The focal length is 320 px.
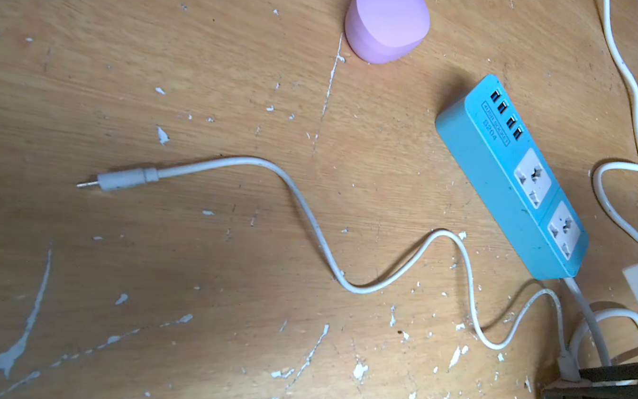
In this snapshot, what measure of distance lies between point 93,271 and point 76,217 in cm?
2.2

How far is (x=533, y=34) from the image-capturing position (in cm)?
31.3

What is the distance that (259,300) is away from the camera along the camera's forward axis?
0.165 meters

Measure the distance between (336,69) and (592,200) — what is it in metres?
0.300

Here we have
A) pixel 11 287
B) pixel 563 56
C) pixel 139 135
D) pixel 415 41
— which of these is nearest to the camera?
pixel 11 287

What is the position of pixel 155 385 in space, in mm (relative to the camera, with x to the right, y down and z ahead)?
(-68, 75, 144)

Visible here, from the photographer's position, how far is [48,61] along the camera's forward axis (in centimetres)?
16.3

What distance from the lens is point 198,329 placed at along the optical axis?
6.07 inches

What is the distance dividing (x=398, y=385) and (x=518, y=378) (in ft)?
0.369

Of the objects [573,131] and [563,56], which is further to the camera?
[563,56]

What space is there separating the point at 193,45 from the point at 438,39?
180 mm

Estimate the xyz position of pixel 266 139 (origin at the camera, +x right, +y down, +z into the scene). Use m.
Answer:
(-0.027, -0.029, 0.187)

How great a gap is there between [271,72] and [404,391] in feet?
0.632

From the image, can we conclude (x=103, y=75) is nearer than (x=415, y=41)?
Yes

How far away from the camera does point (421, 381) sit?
183mm

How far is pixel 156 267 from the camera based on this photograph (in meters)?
0.155

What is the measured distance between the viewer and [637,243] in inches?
12.40

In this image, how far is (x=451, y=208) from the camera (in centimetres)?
22.3

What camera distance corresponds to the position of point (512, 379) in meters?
0.208

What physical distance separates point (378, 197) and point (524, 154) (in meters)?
0.120

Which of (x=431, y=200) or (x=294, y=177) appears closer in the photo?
(x=294, y=177)

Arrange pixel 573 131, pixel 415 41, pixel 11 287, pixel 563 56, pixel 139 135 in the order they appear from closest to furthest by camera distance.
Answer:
pixel 11 287 < pixel 139 135 < pixel 415 41 < pixel 573 131 < pixel 563 56

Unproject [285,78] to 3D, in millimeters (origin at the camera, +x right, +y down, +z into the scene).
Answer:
(-17, -64, 200)
